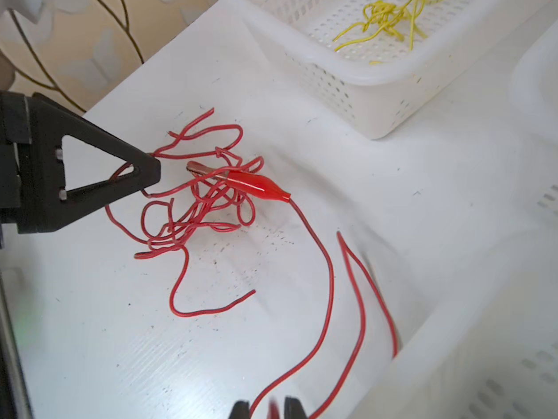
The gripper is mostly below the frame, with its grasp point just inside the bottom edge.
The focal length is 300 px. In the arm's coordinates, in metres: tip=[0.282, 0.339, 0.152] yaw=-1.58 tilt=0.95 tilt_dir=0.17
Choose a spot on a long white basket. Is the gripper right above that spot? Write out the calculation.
Long white basket: at (475, 13)
Going straight down, the gripper lands at: (310, 410)
Error right in the image ≈ 0.128 m
Error up in the image ≈ 0.205 m
Image right, in the arm's axes = (cos(yaw), sin(yaw)) = (cos(-1.58), sin(-1.58)) = (-0.009, -1.000)
Image up, in the arm's axes = (-sin(yaw), cos(yaw)) = (1.000, -0.009)
Move = error right · image right + error up · image up = 0.128 · (-0.009, -1.000) + 0.205 · (1.000, -0.009) = (0.204, -0.130) m
Target = tip + move = (0.282, 0.339) + (0.204, -0.130) = (0.486, 0.209) m
Length of the move = √(0.204² + (-0.130)²) = 0.242 m
Lined up (within 0.02 m)? 0.242 ≥ 0.02, so no
